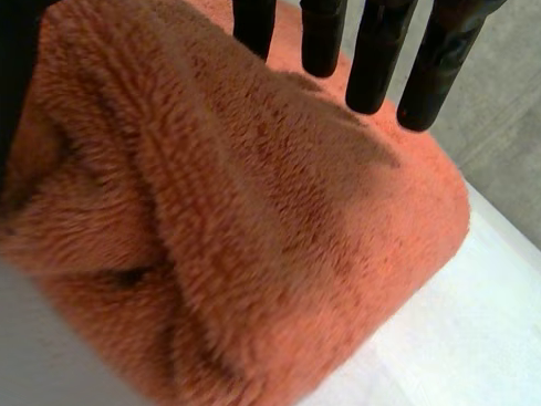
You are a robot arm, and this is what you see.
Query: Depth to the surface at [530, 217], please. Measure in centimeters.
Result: About 61.0 cm from the camera.
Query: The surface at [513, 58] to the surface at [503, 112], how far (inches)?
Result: I'd say 2.9 in.
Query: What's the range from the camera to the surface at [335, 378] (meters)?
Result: It's roughly 0.140 m from the lens.
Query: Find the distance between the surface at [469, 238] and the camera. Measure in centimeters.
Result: Close to 37.8 cm.
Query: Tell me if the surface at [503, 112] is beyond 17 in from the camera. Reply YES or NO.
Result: YES
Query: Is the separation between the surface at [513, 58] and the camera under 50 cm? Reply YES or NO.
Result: NO
